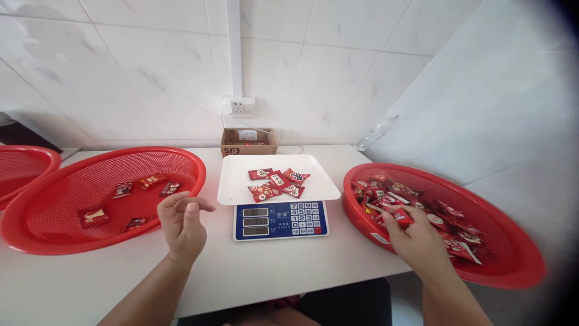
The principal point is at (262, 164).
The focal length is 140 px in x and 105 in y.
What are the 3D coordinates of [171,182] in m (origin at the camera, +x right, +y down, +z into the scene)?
(-0.289, 0.077, 0.455)

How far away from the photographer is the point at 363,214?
302mm

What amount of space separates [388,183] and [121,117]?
2.994ft

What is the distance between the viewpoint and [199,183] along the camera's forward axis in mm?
340

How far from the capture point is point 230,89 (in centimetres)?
45.7

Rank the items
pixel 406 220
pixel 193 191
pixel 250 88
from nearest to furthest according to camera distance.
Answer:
pixel 406 220 → pixel 193 191 → pixel 250 88

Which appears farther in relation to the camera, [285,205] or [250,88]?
[250,88]

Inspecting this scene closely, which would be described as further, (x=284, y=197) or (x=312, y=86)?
(x=312, y=86)

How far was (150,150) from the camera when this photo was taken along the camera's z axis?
384mm

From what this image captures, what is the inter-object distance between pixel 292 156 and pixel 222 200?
277mm

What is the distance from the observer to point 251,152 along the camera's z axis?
514 millimetres

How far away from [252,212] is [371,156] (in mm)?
680

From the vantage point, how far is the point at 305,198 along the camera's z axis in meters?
0.341

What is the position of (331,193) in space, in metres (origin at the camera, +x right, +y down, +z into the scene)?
(0.169, 0.098, 0.351)

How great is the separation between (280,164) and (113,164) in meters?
0.528

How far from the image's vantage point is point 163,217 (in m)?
0.199

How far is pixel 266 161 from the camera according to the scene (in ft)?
1.458

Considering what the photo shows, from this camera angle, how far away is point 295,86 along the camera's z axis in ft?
1.604

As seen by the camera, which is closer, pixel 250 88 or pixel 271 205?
pixel 271 205

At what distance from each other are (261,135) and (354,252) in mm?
575

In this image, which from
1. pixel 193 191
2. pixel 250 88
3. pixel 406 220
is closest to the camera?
pixel 406 220

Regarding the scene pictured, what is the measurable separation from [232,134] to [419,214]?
0.598 m

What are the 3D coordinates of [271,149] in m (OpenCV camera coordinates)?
(0.032, -0.069, 0.510)
